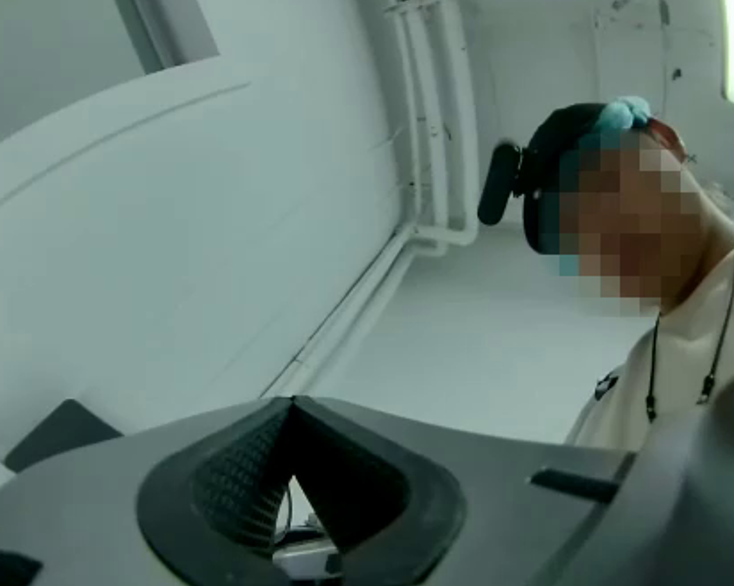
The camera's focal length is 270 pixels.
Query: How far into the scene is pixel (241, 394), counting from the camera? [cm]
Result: around 87.9 centimetres
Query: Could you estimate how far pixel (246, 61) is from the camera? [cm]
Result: around 58.0 centimetres
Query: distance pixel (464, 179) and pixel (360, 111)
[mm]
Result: around 744 millimetres
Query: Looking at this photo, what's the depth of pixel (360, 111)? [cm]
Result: around 118.3 centimetres
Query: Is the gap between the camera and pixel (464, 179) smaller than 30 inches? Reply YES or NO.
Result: NO
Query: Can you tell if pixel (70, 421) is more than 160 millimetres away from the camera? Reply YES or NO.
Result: YES
